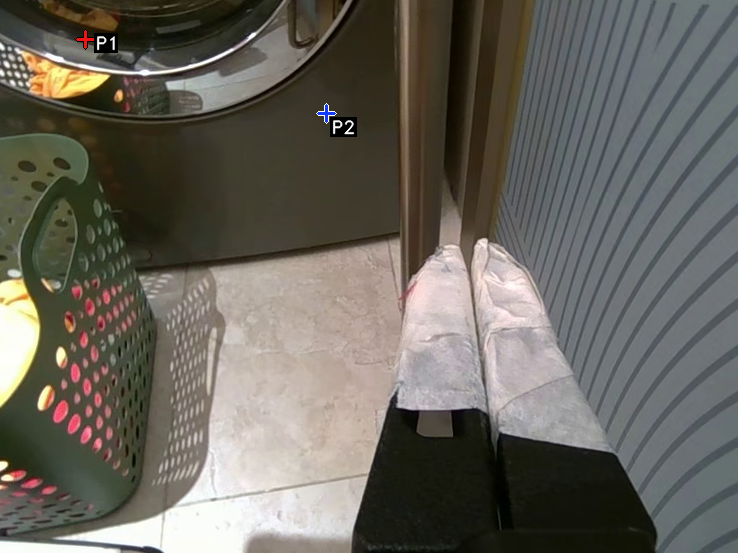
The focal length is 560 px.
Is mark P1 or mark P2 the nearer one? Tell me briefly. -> Pretty sure it's mark P1.
